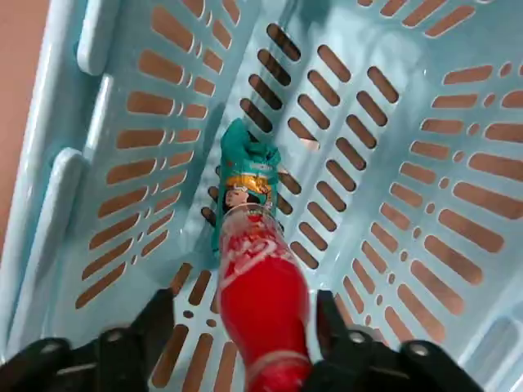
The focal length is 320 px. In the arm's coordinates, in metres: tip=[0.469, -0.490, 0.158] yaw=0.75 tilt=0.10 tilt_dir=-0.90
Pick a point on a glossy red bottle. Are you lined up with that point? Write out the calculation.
Glossy red bottle: at (261, 310)
Where the gripper would land: (245, 303)
Offset right in the picture ≈ 0.008 m
Offset up in the picture ≈ 0.012 m (as if seen from straight overhead; perspective puts the point's pixel below the landing spot)
Picture right, in the arm's axes = (cos(yaw), sin(yaw)) = (cos(0.75), sin(0.75)) = (0.732, 0.682)
Picture up, in the arm's axes = (-sin(yaw), cos(yaw)) = (-0.682, 0.732)
Move = offset right × picture right + offset up × picture up = 0.008 × (0.732, 0.682) + 0.012 × (-0.682, 0.732) = (-0.002, 0.014) m
New position = tip + move = (0.469, -0.490) + (-0.002, 0.014) = (0.467, -0.476) m
Length of the move = √((-0.002)² + 0.014²) = 0.014 m
Lined up (within 0.02 m)? 0.014 < 0.02, so yes
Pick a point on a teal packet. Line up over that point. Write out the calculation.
Teal packet: at (246, 164)
Where the gripper would land: (245, 303)
Offset right in the picture ≈ -0.006 m
Offset up in the picture ≈ 0.056 m
Picture right, in the arm's axes = (cos(yaw), sin(yaw)) = (cos(0.75), sin(0.75)) = (0.732, 0.682)
Picture up, in the arm's axes = (-sin(yaw), cos(yaw)) = (-0.682, 0.732)
Move = offset right × picture right + offset up × picture up = -0.006 × (0.732, 0.682) + 0.056 × (-0.682, 0.732) = (-0.043, 0.037) m
New position = tip + move = (0.469, -0.490) + (-0.043, 0.037) = (0.426, -0.453) m
Length of the move = √((-0.043)² + 0.037²) = 0.057 m
Lined up before the move (within 0.02 m)? 0.057 ≥ 0.02, so no
